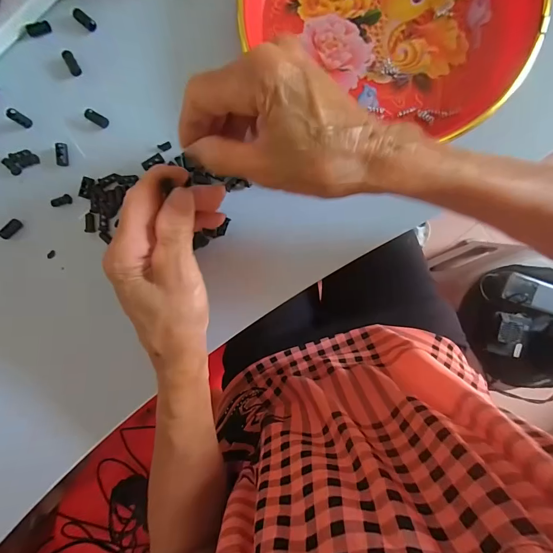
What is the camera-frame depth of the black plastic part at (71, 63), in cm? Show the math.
Opposite edges: (64, 50), (78, 76)
Physical size across the line of sight ~ 2.5 cm
Size in pixels = sqrt((78 - 64)**2 + (76 - 50)**2) = 30 px
Focal length ~ 330 px
Distance from the camera = focal length * physical size / size in pixels = 330 * 2.5 / 30 = 27.5 cm
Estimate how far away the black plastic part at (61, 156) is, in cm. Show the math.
Opposite edges: (60, 142), (63, 166)
Physical size across the line of sight ~ 2.1 cm
Size in pixels = sqrt((63 - 60)**2 + (166 - 142)**2) = 24 px
Distance from the camera = focal length * physical size / size in pixels = 330 * 2.1 / 24 = 28.9 cm
